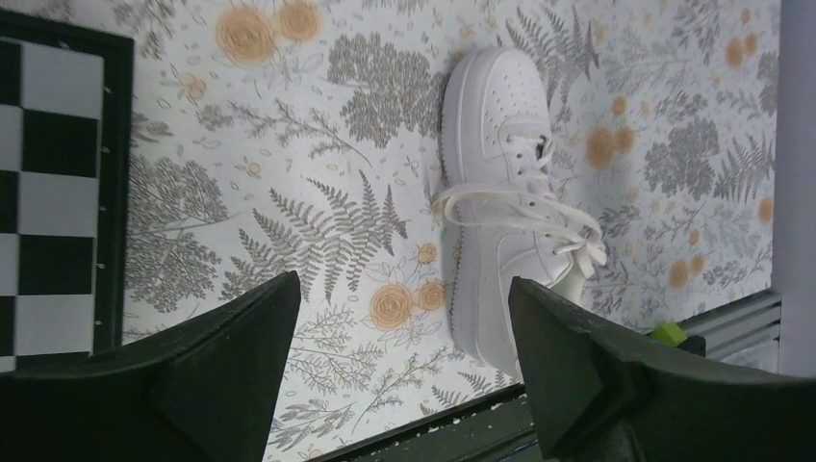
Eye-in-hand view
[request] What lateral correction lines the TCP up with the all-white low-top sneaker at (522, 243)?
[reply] 8.9cm to the right.
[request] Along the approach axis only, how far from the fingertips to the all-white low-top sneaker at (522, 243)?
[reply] About 11.9cm.
